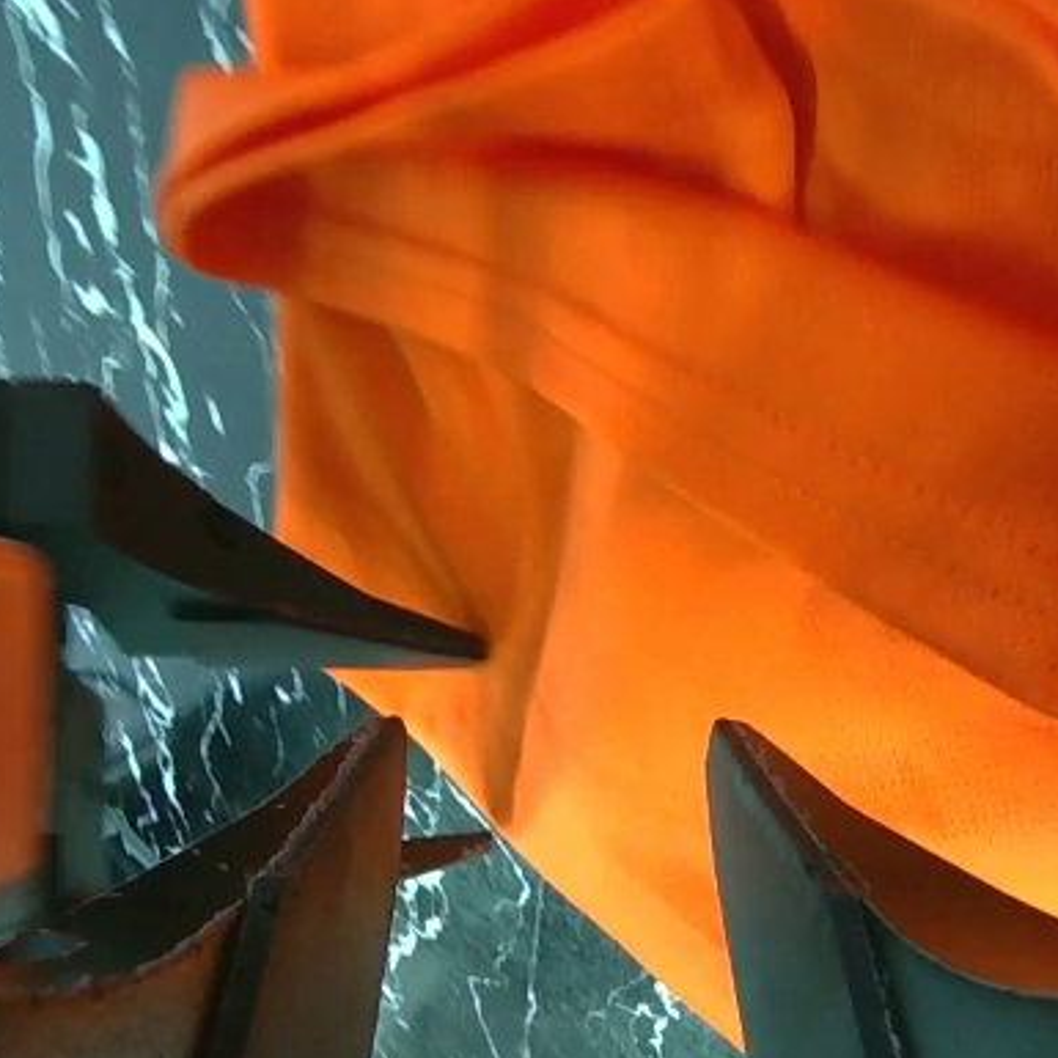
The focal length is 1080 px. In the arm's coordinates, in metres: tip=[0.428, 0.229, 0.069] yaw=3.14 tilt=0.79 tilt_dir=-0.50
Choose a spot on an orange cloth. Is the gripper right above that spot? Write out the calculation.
Orange cloth: at (880, 347)
Going straight down, the gripper lands at: (722, 623)
Offset right in the picture ~ 0.021 m
Offset up in the picture ~ 0.050 m
Picture right, in the arm's axes = (cos(yaw), sin(yaw)) = (cos(3.14), sin(3.14)) = (-1.000, 0.002)
Picture up, in the arm's axes = (-sin(yaw), cos(yaw)) = (-0.002, -1.000)
Move = offset right * picture right + offset up * picture up = 0.021 * (-1.000, 0.002) + 0.050 * (-0.002, -1.000) = (-0.021, -0.050) m
New position = tip + move = (0.428, 0.229) + (-0.021, -0.050) = (0.407, 0.179) m
Length of the move = sqrt((-0.021)**2 + (-0.050)**2) = 0.054 m
Lined up (within 0.02 m)? 0.054 >= 0.02, so no
